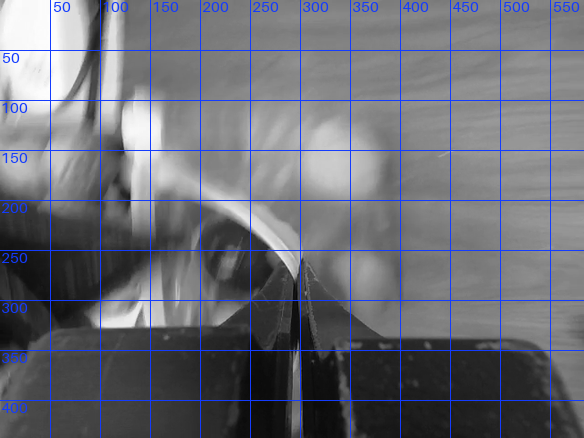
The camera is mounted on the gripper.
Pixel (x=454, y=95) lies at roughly 13.0 inches from the camera.
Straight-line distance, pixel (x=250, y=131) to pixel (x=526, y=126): 11.1 inches.
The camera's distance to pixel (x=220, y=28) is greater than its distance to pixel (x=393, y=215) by 2.5 inches.
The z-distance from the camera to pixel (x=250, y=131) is 16.7 inches.
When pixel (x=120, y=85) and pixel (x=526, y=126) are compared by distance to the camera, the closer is pixel (x=526, y=126).
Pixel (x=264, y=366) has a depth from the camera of 1.8 inches.
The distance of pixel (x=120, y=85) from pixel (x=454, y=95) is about 17.3 inches.
